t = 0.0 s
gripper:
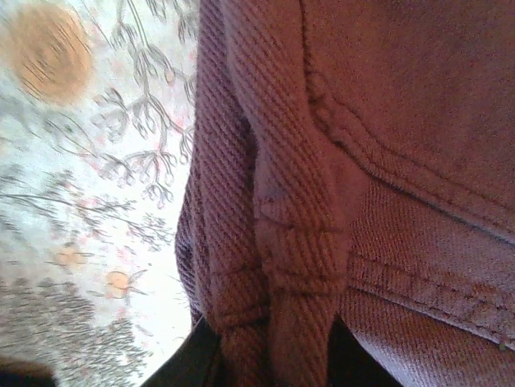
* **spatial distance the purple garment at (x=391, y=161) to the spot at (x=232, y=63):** 77mm.
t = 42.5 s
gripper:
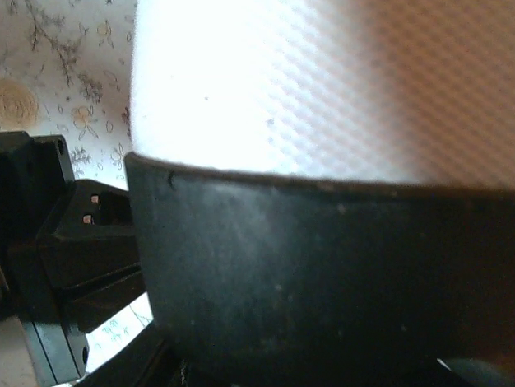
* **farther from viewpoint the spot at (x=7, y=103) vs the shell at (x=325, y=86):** The spot at (x=7, y=103).
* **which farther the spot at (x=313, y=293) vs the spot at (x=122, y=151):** The spot at (x=122, y=151).
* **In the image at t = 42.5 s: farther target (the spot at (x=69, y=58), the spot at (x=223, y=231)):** The spot at (x=69, y=58).
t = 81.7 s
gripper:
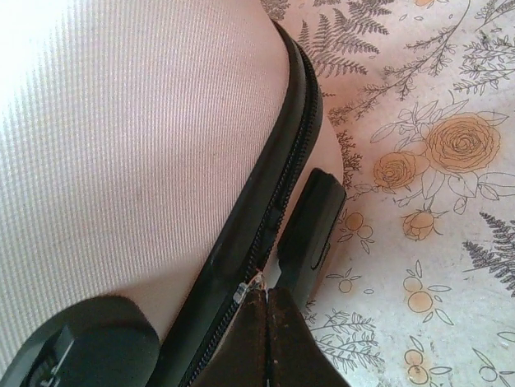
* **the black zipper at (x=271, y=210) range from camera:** 116mm.
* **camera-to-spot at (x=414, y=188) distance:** 199mm.
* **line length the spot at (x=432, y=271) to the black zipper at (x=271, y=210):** 118mm.
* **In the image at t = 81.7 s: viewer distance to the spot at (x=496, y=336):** 154mm.
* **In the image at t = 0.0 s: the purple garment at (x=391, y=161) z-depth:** 124mm.
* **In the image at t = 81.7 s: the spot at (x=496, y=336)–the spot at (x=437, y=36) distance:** 198mm.
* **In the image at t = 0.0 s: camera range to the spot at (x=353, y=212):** 127mm.
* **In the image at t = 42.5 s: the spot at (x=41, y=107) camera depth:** 252mm.
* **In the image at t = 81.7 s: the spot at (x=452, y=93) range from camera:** 208mm.
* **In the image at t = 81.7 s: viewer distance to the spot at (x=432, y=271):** 178mm.
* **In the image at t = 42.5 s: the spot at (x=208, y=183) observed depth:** 60mm.
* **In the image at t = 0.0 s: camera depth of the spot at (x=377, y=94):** 121mm.
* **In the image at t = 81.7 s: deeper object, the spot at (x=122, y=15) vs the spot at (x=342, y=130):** The spot at (x=342, y=130).
